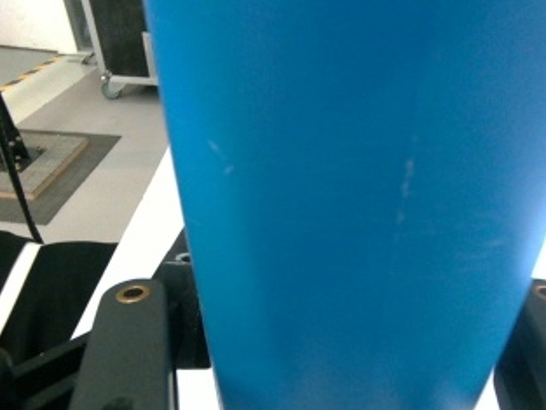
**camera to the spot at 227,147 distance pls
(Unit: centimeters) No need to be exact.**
4 centimeters

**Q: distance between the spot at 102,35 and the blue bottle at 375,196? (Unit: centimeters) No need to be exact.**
252 centimeters

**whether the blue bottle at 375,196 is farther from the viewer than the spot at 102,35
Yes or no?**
no

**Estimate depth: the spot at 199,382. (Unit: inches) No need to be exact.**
7 inches

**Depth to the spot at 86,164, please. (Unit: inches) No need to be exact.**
66 inches

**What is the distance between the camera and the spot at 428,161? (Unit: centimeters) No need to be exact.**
4 centimeters

